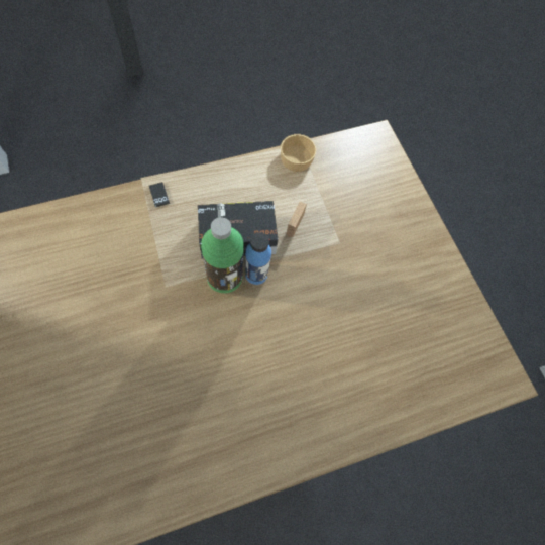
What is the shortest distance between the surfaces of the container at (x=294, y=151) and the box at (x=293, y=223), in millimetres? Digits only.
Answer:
95
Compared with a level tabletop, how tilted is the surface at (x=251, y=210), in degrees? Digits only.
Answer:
0
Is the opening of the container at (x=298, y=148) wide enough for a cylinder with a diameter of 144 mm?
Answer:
no
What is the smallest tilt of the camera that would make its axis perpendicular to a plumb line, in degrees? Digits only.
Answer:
67
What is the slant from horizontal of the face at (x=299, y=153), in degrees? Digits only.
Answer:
0
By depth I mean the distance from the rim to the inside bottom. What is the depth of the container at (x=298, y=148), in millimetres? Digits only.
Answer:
29
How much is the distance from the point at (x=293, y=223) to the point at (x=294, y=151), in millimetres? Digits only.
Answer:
201
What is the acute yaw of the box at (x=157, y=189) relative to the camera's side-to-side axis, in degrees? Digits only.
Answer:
70
